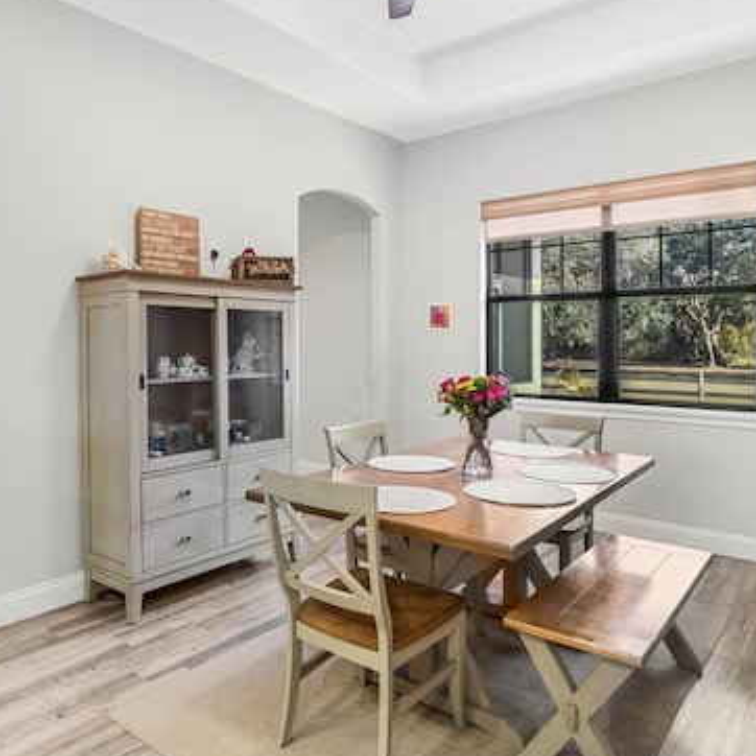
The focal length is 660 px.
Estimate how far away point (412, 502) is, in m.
2.344
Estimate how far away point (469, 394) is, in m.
2.684
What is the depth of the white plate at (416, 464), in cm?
294.9
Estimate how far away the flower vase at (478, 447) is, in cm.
276.6
